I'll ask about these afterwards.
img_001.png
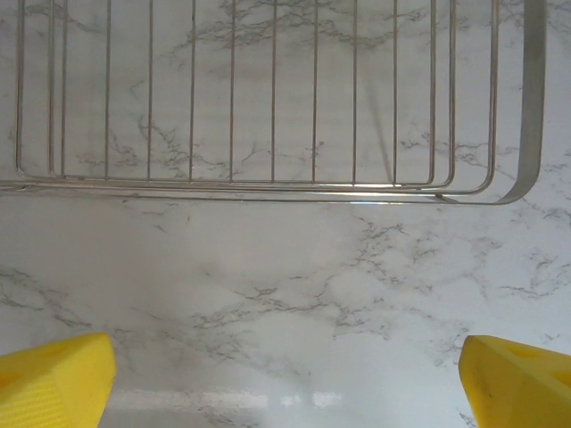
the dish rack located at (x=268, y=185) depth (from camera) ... 281 mm.
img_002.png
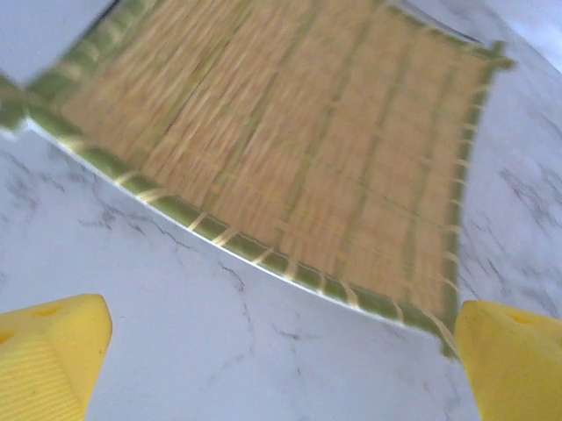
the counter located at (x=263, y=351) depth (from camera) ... 165 mm.
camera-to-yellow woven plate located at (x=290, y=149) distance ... 179 mm.
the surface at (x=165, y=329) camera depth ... 152 mm.
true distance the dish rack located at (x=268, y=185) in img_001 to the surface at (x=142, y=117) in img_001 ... 114 mm.
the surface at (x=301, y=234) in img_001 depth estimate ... 282 mm.
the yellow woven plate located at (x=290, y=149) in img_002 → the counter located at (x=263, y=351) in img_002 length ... 101 mm.
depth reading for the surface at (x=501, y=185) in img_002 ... 265 mm.
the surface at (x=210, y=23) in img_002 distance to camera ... 181 mm.
